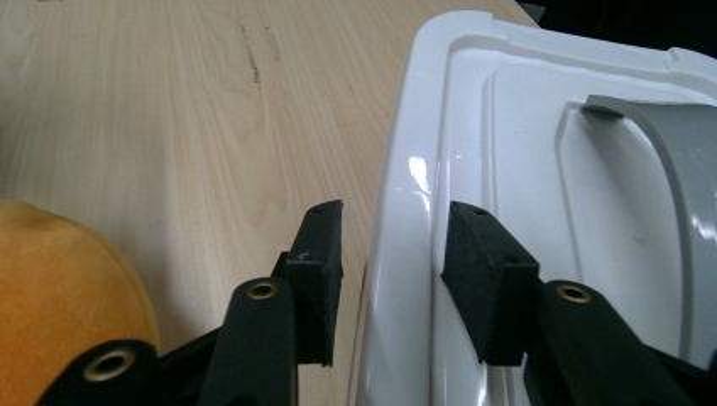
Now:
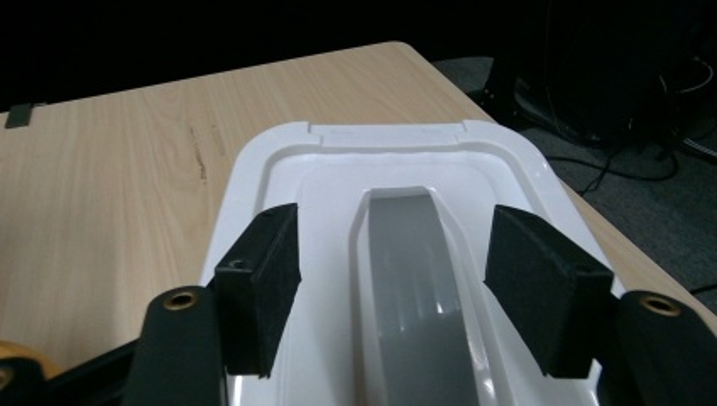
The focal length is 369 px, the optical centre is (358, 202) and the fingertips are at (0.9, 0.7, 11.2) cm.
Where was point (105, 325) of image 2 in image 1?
[157, 222]
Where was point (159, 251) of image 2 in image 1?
[212, 153]
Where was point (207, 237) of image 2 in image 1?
[262, 146]
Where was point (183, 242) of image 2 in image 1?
[237, 148]
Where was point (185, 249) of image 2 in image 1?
[239, 155]
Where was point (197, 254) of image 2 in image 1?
[253, 162]
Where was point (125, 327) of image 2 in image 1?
[178, 227]
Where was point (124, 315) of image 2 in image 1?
[176, 216]
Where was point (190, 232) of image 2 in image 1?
[244, 138]
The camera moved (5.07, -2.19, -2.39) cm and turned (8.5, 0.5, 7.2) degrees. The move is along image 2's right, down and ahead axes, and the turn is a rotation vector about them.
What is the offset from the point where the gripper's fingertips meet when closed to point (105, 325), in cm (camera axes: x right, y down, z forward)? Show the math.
Same point in image 1: (157, 222)
Lens distortion: small
Without the rotation = (157, 222) rotated by (-8.5, -0.5, -7.2) degrees = (156, 304)
Parallax in x = 156 - 105 = 51 px
Pixels from centre = 156 - 358 = -202 px
Depth = (focal length * move right - pixels from centre * move ahead) / parallax = (369 * 5.07 - (-202) * (-2.39)) / 51 = (1870.83 - 482.78) / 51 = 1388.05 / 51 = 27.2 cm
Right of the camera ≈ -18.8 cm
Down from the camera ≈ 9.2 cm
From the fingertips = (right, down, depth) - fingertips = (-18.8, 9.2, 27.2) - (0.9, 0.7, 11.2) = (-19.7, 8.5, 16.0) cm
Between the fingers? no
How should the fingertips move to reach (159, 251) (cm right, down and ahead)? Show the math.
Same point in image 1: (212, 153)
Lens distortion: small
Without the rotation = (212, 153) rotated by (-8.5, -0.5, -7.2) degrees = (207, 227)
Parallax in x = 207 - 159 = 48 px
Pixels from centre = 207 - 358 = -151 px
Depth = (focal length * move right - pixels from centre * move ahead) / parallax = (369 * 5.07 - (-151) * (-2.39)) / 48 = (1870.83 - 360.89) / 48 = 1509.94 / 48 = 31.5 cm
Right of the camera = (x - centre x) * depth / focal length = (159 - 358) * 31.5 / 369 = -17.0 cm
Down from the camera = (y - centre y) * depth / focal length = (251 - 202) * 31.5 / 369 = 4.2 cm
From the fingertips = (right, down, depth) - fingertips = (-17.0, 4.2, 31.5) - (0.9, 0.7, 11.2) = (-17.9, 3.5, 20.3) cm
Between the fingers? no
